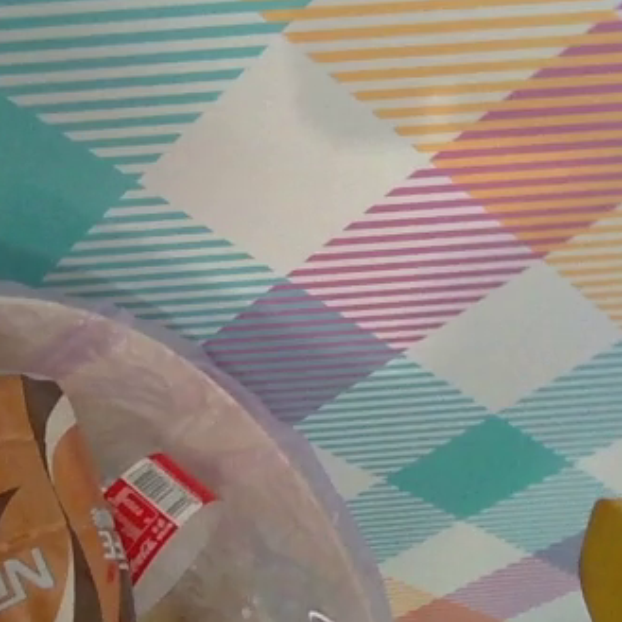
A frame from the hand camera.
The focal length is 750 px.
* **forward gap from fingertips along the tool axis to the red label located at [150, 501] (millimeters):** 157
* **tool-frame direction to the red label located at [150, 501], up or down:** down
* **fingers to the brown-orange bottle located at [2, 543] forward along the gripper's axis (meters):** 0.095
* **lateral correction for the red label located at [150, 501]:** left
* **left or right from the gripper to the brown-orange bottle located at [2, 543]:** left
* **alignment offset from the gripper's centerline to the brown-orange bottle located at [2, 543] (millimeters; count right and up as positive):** -71, -101
